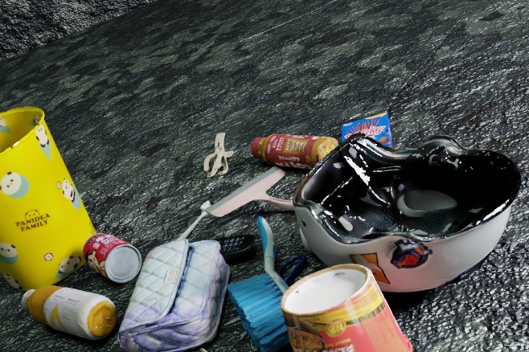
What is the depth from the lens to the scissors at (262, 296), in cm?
103.3
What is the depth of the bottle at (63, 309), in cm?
113.9
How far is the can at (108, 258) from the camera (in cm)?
122.5
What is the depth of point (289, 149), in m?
1.282
